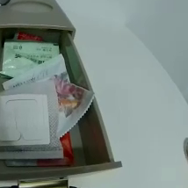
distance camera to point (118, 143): 7 inches.
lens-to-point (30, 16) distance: 7 inches.
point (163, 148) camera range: 9 inches.
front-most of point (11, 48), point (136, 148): Point (11, 48).
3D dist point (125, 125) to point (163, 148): 3 inches.
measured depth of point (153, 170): 7 inches.
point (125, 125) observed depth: 8 inches.
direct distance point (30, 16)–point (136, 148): 10 inches.
